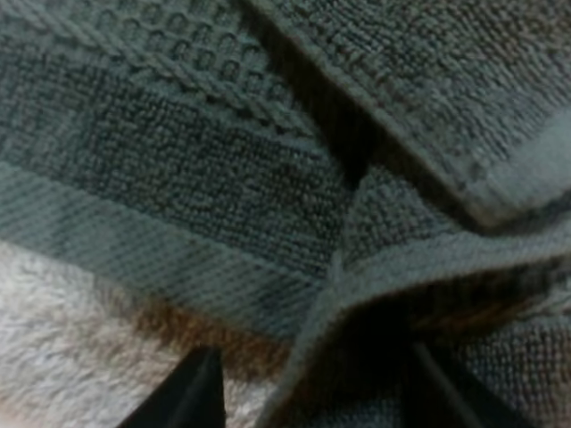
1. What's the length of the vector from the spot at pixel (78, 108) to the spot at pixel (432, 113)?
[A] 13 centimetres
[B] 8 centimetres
[B]
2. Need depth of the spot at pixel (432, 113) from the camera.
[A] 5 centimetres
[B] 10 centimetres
[B]
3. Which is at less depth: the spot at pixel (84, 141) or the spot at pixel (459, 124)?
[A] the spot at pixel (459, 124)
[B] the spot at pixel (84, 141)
[A]
